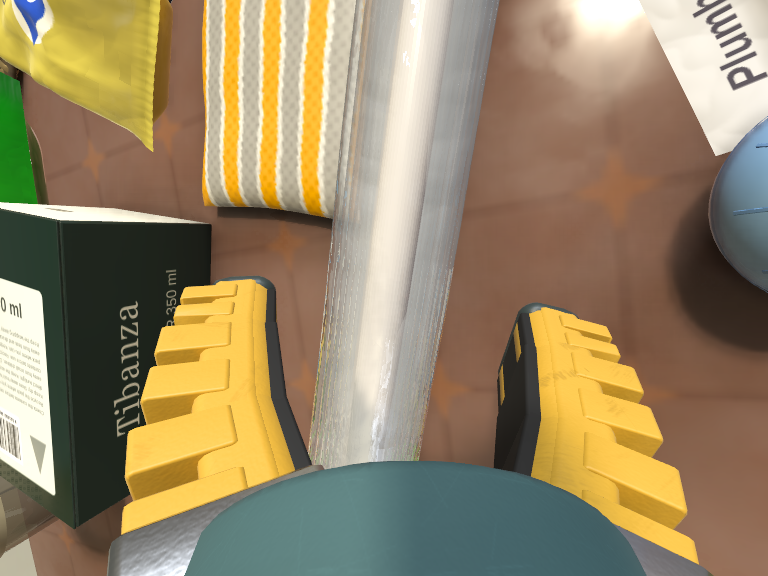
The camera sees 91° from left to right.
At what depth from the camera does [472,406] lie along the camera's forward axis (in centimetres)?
17.0

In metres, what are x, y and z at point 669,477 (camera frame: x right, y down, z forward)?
(0.050, 0.033, 0.066)

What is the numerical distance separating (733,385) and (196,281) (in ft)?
0.81

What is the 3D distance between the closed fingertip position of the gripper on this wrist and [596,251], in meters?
0.09

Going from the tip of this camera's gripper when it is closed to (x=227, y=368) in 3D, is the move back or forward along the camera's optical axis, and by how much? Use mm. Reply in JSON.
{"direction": "back", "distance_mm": 40}

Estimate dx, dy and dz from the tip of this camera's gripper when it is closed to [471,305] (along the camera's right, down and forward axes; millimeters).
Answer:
(35, -10, 47)

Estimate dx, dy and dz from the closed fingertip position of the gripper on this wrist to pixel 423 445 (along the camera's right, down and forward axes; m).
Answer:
(0.016, 0.058, 0.065)

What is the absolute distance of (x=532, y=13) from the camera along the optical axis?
14.0cm

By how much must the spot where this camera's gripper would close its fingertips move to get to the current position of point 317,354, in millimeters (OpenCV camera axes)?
(-39, 17, 84)

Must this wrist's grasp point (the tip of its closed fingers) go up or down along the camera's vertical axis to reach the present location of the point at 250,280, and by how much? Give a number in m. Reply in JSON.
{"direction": "up", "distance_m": 0.020}

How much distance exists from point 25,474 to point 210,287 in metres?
0.19

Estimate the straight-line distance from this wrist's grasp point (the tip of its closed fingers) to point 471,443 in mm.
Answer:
85

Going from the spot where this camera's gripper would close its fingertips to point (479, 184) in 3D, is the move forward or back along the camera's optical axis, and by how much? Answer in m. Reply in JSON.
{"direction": "forward", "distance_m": 0.038}

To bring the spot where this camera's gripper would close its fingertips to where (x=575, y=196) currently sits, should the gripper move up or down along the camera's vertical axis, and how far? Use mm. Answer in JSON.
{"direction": "up", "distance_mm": 52}

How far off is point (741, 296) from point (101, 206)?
346 millimetres

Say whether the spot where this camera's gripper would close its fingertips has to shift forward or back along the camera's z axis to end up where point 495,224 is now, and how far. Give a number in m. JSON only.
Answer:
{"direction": "forward", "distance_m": 0.038}

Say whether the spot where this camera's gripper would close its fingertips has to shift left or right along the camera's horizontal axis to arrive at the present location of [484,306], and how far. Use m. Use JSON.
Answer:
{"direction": "right", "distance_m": 0.040}

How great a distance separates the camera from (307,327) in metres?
0.20

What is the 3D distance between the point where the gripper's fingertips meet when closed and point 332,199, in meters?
0.08

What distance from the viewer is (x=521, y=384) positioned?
91mm
